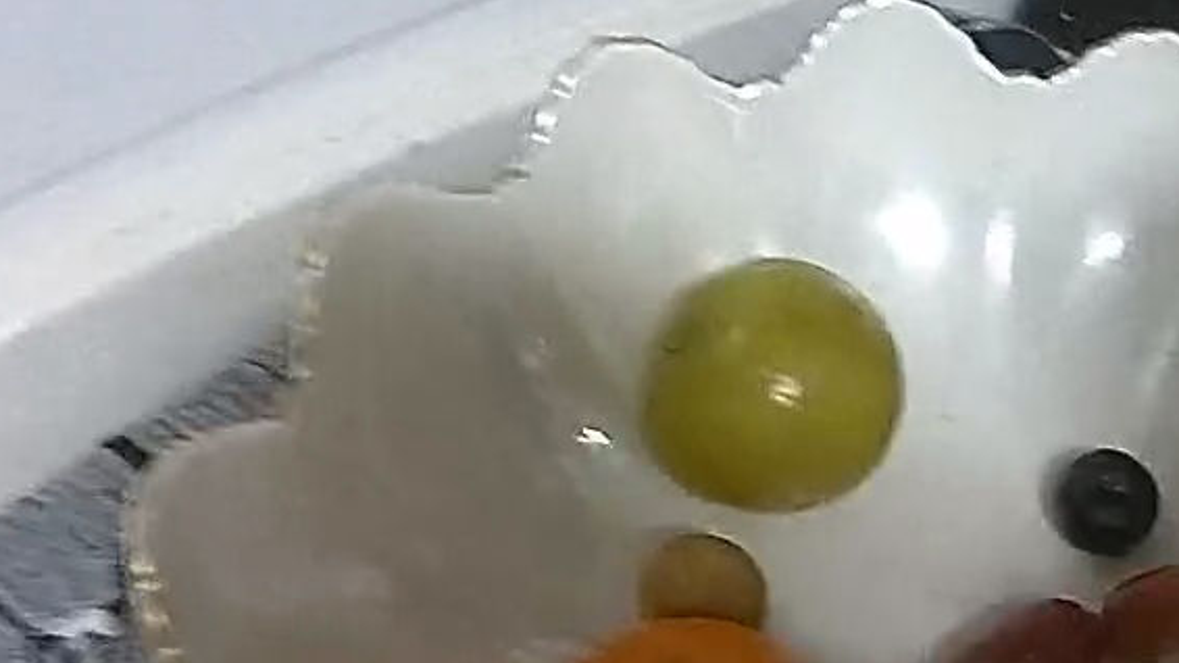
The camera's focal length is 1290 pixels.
Operator: For someone behind the camera facing the same way, is the big green fruit at <773, 386> on their right-hand side?
Robot: yes
Operator: Along the image's horizontal, which way should someone push the big green fruit at <773, 386> to move it toward the blueberry, left or right?
Robot: right
Operator: Scanning the photo bottom row first and moving up, which gets encountered later, the big green fruit at <773, 386> or the blueberry?
Robot: the big green fruit
